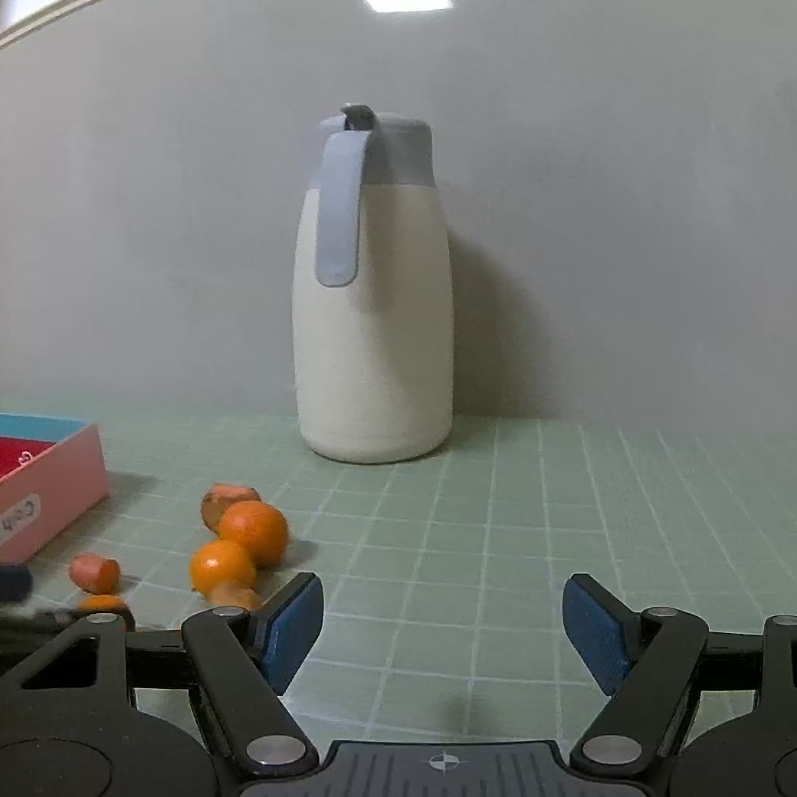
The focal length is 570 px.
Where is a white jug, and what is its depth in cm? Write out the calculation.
Pixel: (383, 344)
Opposite edges: (293, 284), (450, 284)
Apparent size = 450 − 293 = 157 px
Real size ≈ 11.9 cm
Depth = focal length × real size ÷ apparent size = 570 × 11.9 ÷ 157 = 43.2 cm
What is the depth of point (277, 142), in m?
0.50
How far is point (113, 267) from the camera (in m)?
0.57
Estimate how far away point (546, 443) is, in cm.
48.5
